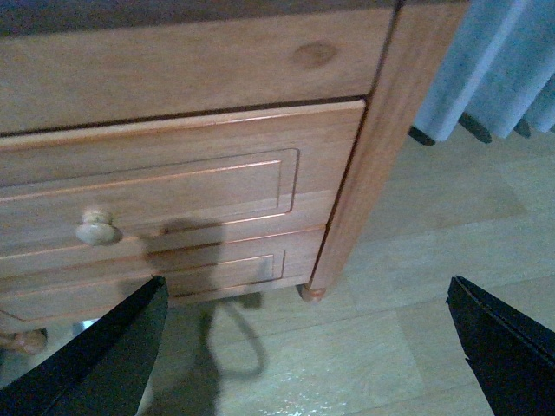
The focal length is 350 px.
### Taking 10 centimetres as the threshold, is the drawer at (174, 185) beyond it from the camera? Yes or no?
Yes

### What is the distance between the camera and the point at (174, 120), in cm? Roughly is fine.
20 centimetres

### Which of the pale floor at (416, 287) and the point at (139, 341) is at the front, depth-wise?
The point at (139, 341)

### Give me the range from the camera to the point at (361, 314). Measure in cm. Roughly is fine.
55 centimetres

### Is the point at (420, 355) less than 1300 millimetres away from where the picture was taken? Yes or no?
Yes

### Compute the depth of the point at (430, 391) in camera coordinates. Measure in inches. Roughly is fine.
19 inches

